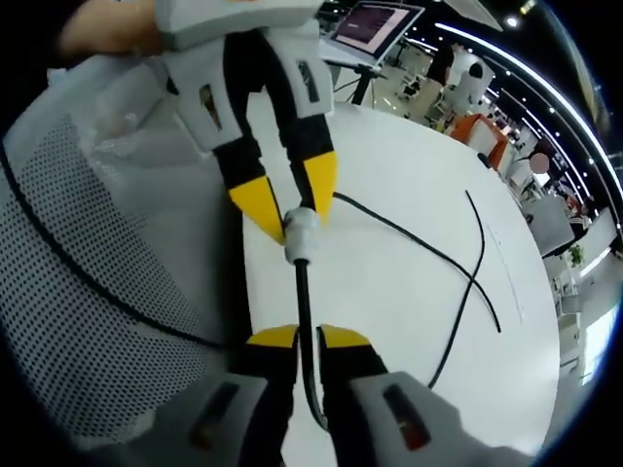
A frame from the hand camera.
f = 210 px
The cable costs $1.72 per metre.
Between point (237, 117) and point (400, 214), which is nearer the lens?
Point (237, 117)
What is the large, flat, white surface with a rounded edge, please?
A table top
Could you estimate how far point (262, 291) is from the camera? [centimeters]
20.5 cm
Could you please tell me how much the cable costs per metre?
$1.72
Distance of the gland seen at (300, 233) from the lens? [centimeters]
11.7 cm
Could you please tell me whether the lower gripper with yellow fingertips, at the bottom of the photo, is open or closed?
Nearly closed, around a black cable
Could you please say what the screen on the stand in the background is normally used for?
It is normally used for displaying information from a computer.
